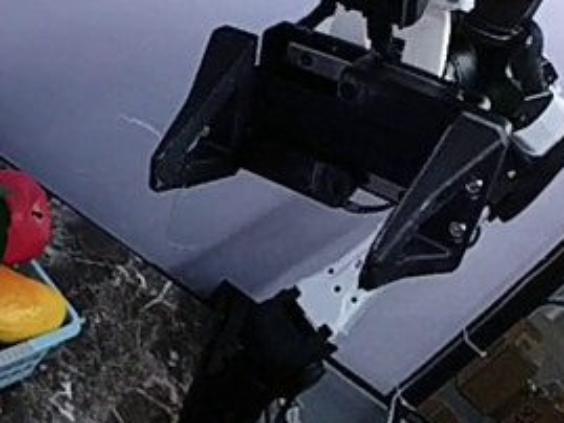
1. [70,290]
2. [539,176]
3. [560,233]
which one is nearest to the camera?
[539,176]

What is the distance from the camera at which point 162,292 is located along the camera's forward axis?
0.809 metres

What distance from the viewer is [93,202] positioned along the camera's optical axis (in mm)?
888

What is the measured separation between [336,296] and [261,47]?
0.371m

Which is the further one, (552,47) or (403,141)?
(552,47)

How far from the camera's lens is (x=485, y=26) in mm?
340

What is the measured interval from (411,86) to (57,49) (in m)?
0.632

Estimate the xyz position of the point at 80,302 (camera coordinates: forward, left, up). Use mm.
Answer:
(701, 202, -90)

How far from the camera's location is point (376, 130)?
1.016ft

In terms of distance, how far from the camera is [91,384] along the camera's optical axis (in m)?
0.626

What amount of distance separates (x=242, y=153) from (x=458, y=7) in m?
0.115

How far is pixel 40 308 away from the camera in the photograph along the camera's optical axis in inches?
20.17

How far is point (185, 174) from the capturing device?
0.907 feet

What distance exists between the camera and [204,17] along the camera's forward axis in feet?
2.583

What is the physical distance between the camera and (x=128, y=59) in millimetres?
814

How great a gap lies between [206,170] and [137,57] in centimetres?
56.1

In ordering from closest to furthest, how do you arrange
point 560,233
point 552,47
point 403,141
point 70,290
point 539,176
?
point 403,141 < point 539,176 < point 70,290 < point 552,47 < point 560,233

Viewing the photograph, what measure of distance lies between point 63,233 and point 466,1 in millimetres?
588

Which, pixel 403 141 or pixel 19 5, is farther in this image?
pixel 19 5

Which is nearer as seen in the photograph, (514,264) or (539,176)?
(539,176)

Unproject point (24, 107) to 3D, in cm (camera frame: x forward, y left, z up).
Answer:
(84.4, 31.3, 13.4)

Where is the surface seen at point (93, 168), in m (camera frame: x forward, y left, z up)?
(0.869, 0.231, 0.056)

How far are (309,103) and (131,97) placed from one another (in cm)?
55.6
